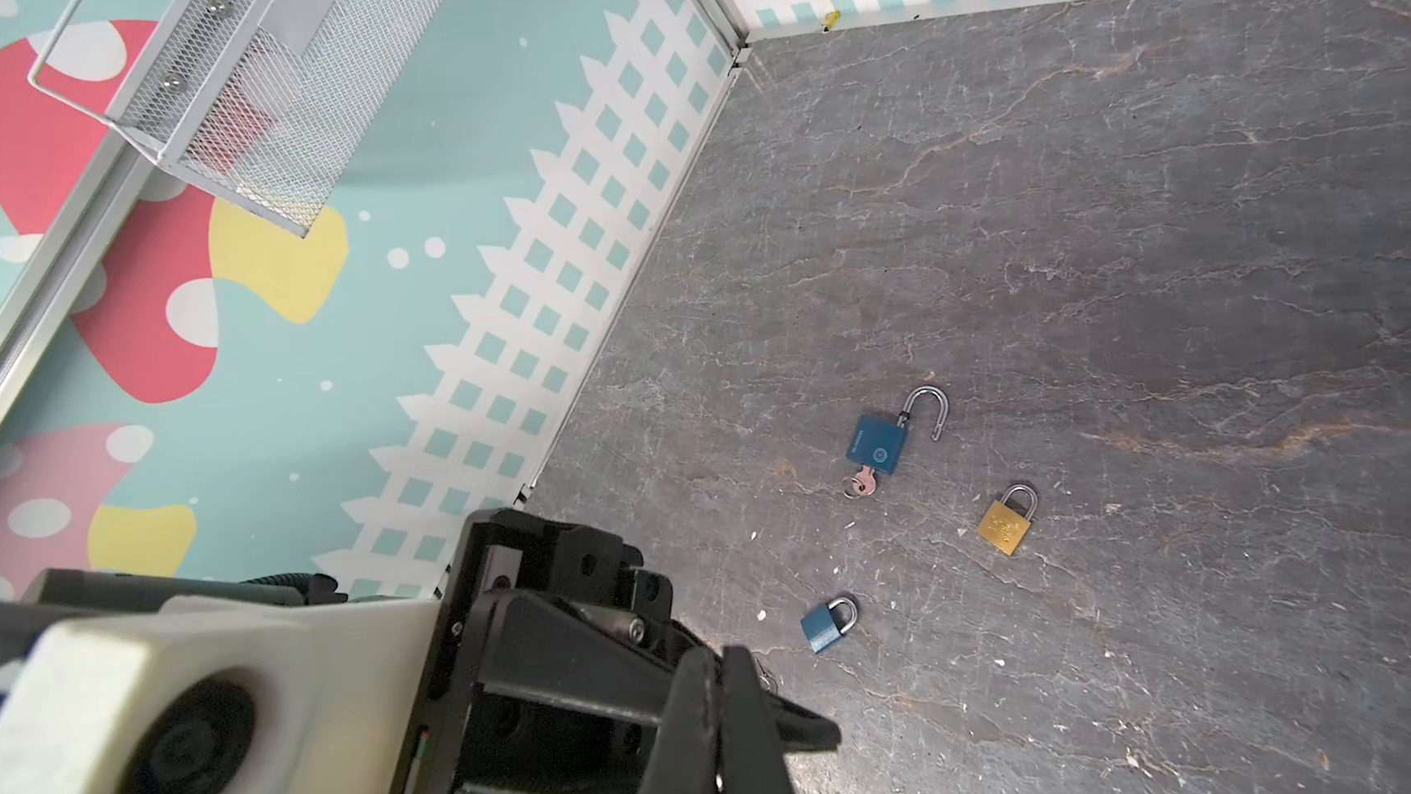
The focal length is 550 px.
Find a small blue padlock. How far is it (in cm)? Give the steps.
Pixel: (824, 627)
Endpoints: (806, 637), (858, 602)
Size in pixels = √((858 − 806)² + (637 − 602)²) = 63 px
Real size ≈ 4.5 cm
Depth = focal length × real size ÷ size in pixels = 550 × 4.5 ÷ 63 = 39.3 cm
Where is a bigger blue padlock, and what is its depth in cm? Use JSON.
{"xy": [878, 447], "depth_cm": 42.0}
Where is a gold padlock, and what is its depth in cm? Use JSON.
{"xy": [1005, 526], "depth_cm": 35.6}
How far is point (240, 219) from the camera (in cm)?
48.0
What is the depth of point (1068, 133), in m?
0.432
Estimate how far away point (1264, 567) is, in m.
0.291
